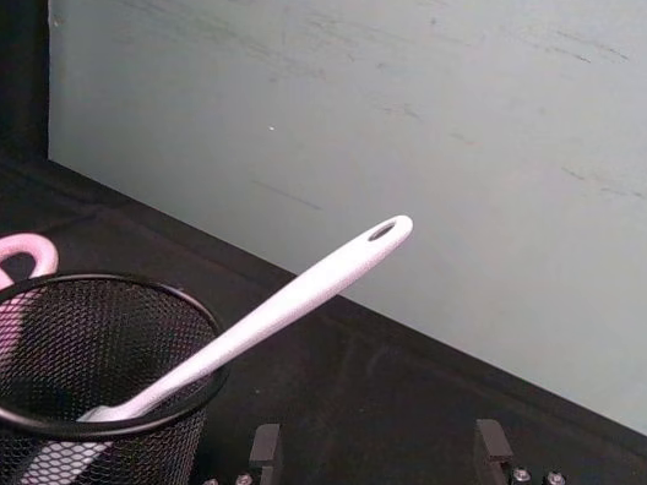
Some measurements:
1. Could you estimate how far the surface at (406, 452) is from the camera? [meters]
0.309
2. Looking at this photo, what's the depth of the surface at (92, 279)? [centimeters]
20.8
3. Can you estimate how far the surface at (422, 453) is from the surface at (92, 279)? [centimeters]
23.0
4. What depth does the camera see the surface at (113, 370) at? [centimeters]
22.7
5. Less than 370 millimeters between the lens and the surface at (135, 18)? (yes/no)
No.
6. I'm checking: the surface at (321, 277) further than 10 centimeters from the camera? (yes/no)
Yes.
